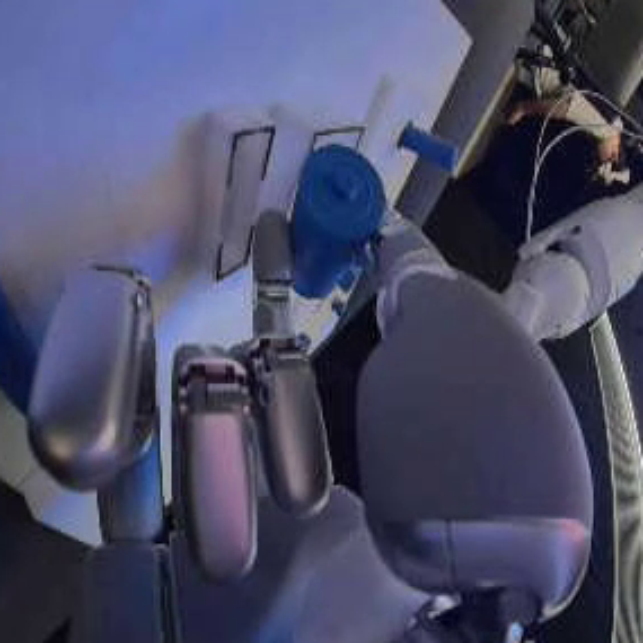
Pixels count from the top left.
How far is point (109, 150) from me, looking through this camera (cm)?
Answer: Its depth is about 6.5 centimetres.
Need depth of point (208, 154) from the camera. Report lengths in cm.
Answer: 9.3 centimetres or so.
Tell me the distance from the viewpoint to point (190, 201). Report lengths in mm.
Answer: Close to 101 millimetres.
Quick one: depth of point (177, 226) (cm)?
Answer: Somewhere near 10.2 centimetres.
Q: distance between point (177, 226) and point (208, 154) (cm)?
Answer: About 2.5 centimetres apart.
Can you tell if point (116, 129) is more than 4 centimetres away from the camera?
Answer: Yes
